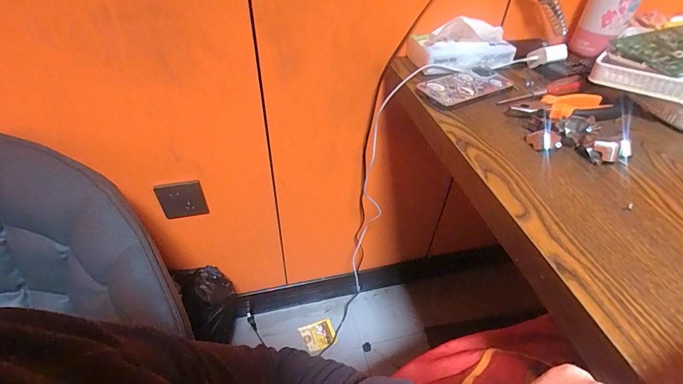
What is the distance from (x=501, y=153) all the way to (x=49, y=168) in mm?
670

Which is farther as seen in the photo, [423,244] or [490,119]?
[423,244]

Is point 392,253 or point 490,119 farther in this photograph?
point 392,253

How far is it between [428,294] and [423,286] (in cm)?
2.6

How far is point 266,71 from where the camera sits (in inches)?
23.08

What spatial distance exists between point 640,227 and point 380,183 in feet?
1.664

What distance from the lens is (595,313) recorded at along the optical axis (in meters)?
0.277

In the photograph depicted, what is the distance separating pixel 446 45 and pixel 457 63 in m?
0.031

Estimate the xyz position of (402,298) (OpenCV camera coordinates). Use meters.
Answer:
(0.183, 0.321, 1.071)

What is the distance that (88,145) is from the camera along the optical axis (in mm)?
749

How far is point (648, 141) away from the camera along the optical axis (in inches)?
17.16

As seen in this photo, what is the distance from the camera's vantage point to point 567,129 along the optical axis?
0.423 metres

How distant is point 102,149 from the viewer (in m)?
0.759

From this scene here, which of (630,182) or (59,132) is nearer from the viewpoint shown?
(630,182)

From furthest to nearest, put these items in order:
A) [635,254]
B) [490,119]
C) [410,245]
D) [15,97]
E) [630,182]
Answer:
[410,245], [15,97], [490,119], [630,182], [635,254]

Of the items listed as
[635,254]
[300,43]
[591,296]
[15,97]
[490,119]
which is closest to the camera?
[591,296]

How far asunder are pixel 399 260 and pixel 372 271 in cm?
9.0

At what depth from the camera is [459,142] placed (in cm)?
42.6

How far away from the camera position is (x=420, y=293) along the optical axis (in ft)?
3.479

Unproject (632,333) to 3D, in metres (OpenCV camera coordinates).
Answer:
(0.217, 0.106, 0.265)

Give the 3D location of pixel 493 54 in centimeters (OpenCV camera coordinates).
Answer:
(22.7, -20.6, 53.2)

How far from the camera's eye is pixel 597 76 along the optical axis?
467 millimetres

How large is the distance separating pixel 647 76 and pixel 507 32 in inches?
9.03
